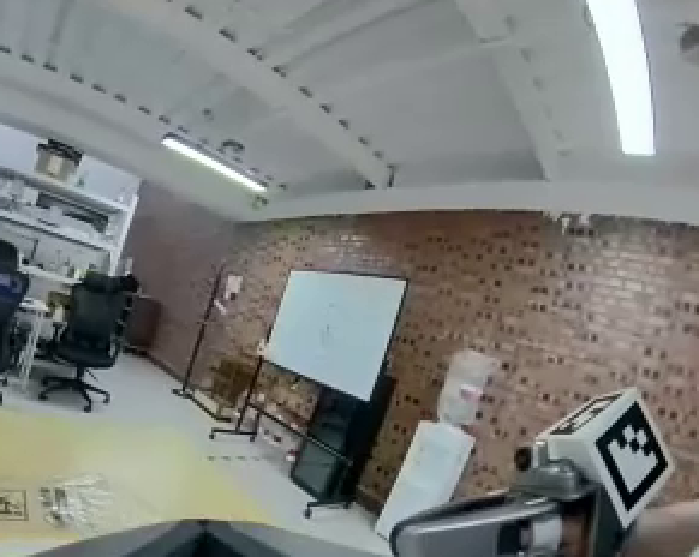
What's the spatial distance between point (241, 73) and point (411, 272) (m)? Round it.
2.0 meters.
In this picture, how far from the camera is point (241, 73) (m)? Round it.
2.4 meters.
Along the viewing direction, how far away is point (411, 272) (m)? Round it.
3.2 meters.
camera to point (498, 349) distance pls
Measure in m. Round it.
2.6 meters.
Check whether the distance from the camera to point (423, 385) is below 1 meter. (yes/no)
No.
